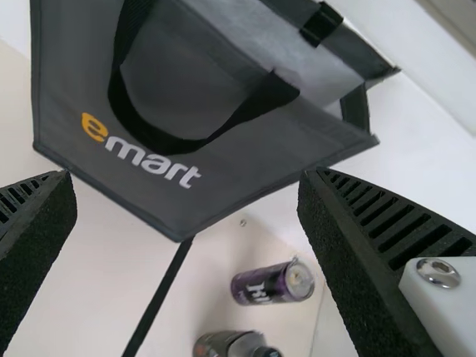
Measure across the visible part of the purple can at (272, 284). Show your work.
True size: about 5.2 cm
Opposite edges: (268, 267), (277, 302)
Size in the image = sqrt((277 - 268)^2 + (302 - 267)^2) = 36 px
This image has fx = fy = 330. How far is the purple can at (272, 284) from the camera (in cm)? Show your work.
Depth = focal length * true size / size in the image = 330 * 5.2 / 36 = 47.7 cm
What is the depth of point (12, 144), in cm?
50.6
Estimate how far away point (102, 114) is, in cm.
33.9
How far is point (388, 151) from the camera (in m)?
0.422
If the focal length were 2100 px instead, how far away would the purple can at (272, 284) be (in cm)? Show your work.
Depth = focal length * true size / size in the image = 2100 * 5.2 / 36 = 303.3 cm
